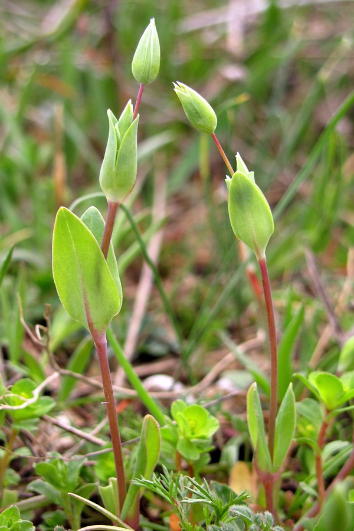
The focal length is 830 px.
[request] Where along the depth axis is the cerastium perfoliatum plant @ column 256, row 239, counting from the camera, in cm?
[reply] 17.2
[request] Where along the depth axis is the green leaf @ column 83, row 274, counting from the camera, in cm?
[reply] 16.9
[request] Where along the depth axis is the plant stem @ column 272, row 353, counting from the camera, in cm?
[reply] 17.5
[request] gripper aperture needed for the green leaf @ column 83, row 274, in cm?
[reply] 1.1
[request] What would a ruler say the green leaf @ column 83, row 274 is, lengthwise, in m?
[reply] 0.026
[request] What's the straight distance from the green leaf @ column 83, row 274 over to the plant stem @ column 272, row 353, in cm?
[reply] 4.3
